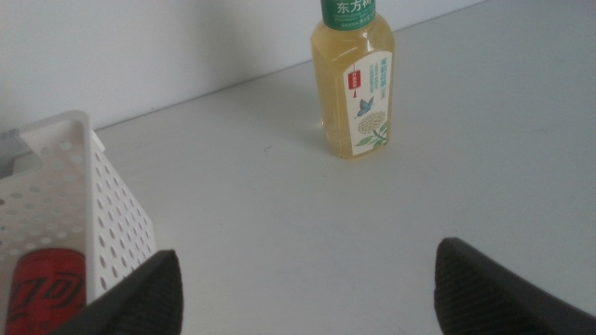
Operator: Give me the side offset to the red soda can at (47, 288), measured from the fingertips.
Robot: left: 19.8 cm
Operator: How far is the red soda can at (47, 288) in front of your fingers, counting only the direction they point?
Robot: 17.2 cm
